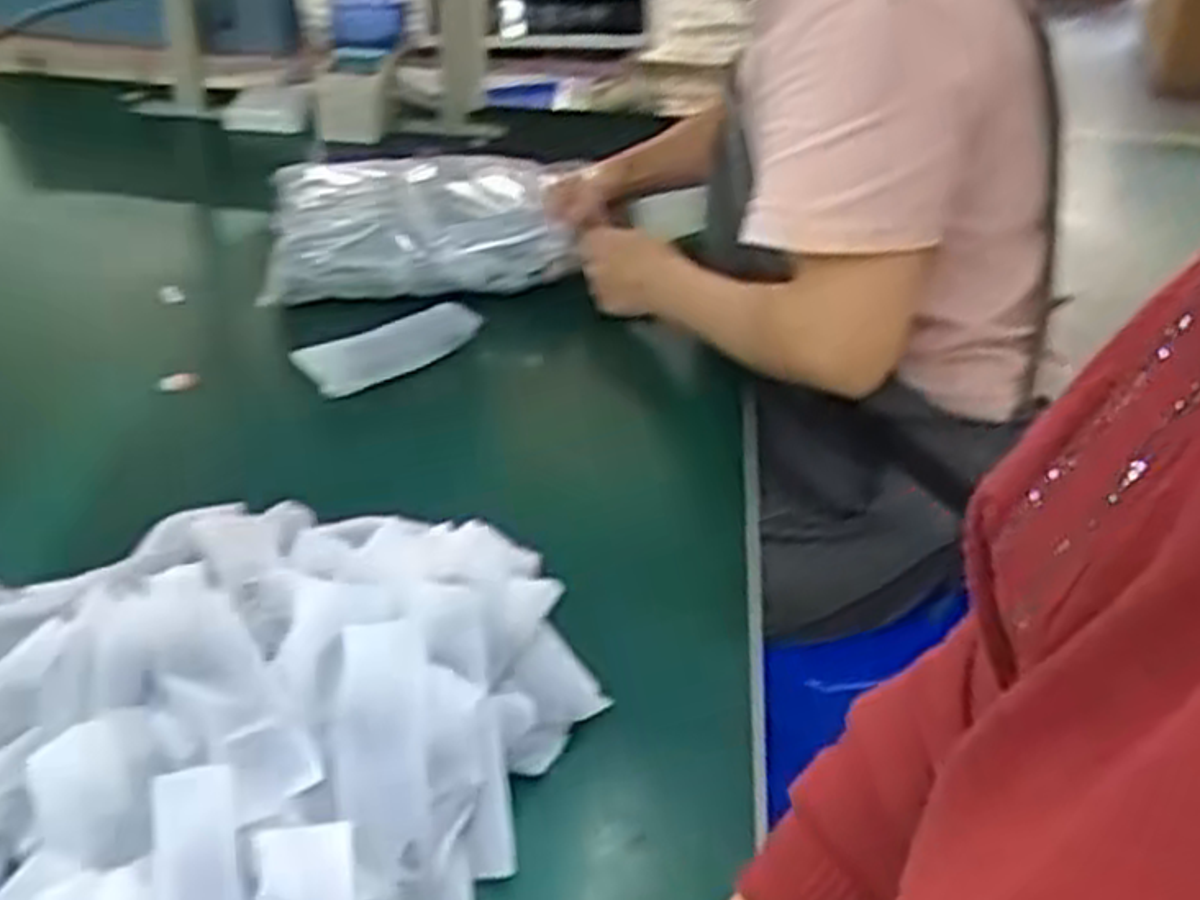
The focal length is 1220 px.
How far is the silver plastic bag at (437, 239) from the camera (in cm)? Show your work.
Edges: (268, 256), (572, 237)
True size ≈ 29.3 cm
Apparent size = sqrt((572 - 268)^2 + (256 - 237)^2) = 305 px
Depth = focal length * true size / apparent size = 1220 * 29.3 / 305 = 117.2 cm
